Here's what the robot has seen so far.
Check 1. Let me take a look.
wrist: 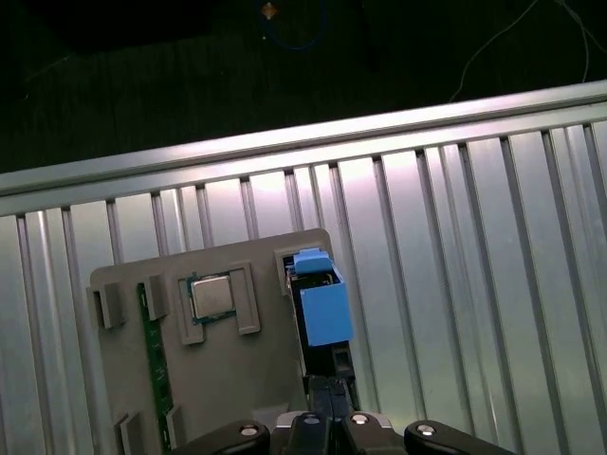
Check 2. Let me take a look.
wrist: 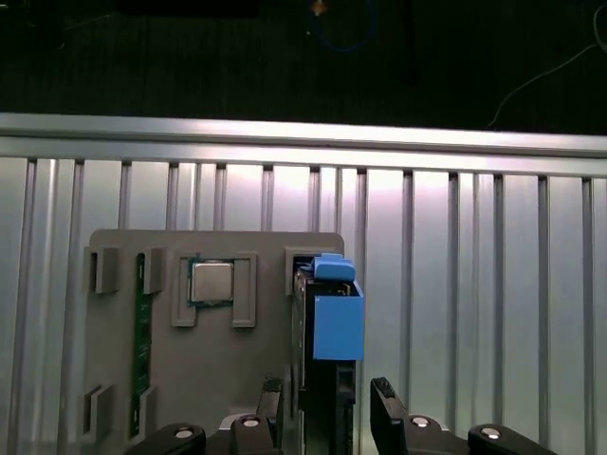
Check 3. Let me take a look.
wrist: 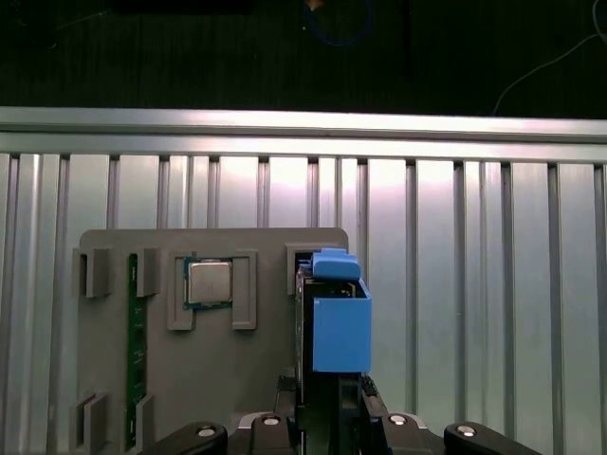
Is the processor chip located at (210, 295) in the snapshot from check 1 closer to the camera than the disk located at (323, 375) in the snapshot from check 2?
No
